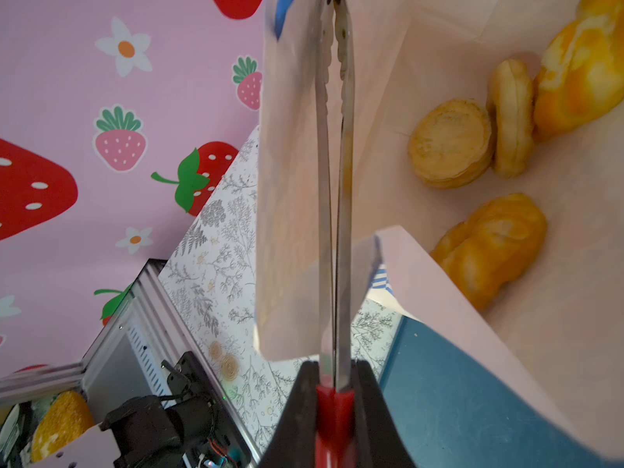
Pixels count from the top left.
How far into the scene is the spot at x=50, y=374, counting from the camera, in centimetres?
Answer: 59.9 centimetres
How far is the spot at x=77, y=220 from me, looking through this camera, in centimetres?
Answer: 46.2 centimetres
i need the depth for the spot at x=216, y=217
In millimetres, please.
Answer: 533 millimetres
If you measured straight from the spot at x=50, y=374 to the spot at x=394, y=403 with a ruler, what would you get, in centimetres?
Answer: 72.1 centimetres
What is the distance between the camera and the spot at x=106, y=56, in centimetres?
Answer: 36.5 centimetres
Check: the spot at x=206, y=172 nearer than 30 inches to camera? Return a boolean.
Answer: true
